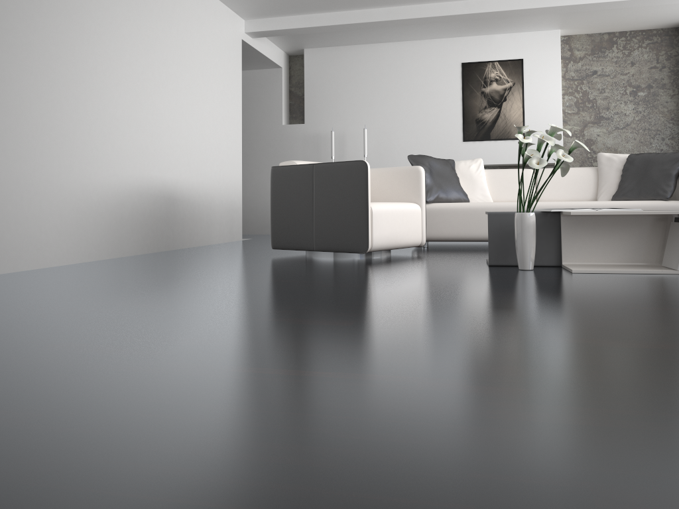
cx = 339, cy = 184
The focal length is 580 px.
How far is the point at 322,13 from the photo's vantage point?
645cm

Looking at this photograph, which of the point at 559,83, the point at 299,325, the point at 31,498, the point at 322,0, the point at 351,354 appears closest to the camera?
the point at 31,498

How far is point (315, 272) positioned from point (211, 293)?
87 cm

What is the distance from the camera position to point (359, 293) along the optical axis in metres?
2.34

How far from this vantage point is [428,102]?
7463 millimetres

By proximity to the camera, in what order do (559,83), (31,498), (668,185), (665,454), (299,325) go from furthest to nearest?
(559,83) → (668,185) → (299,325) → (665,454) → (31,498)

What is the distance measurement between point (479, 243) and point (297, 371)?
451 cm

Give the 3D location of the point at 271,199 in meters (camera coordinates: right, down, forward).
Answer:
(-0.50, 0.11, 4.31)

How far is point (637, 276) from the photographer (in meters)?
2.85

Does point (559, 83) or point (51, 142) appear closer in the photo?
point (51, 142)

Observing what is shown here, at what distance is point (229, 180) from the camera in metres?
6.18

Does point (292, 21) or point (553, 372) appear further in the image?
point (292, 21)

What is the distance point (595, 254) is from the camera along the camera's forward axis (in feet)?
10.7

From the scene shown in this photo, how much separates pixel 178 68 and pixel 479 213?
2.90 metres

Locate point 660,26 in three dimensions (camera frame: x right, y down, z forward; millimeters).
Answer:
(3856, -1905, 7022)

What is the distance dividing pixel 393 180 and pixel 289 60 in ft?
14.0

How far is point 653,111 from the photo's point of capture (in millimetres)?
7099

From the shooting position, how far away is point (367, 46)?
7.67m

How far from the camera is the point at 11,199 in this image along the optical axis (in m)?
3.29

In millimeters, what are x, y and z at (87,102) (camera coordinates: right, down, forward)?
(-1706, -555, 3947)

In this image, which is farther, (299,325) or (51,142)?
(51,142)

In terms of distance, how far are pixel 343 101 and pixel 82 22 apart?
4.20 meters

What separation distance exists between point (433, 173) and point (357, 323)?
355cm
